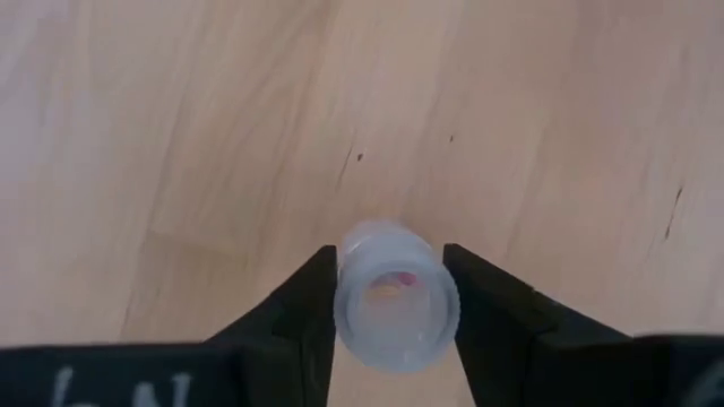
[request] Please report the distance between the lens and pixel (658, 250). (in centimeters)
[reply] about 15.5 cm
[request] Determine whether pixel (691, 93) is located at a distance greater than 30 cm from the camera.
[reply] no
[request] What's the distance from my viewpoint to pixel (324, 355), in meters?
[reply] about 0.077 m
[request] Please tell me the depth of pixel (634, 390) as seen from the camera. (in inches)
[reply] about 1.7 in
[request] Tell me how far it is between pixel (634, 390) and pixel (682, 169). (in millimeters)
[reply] about 154 mm
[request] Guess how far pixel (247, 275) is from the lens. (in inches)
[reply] about 5.8 in
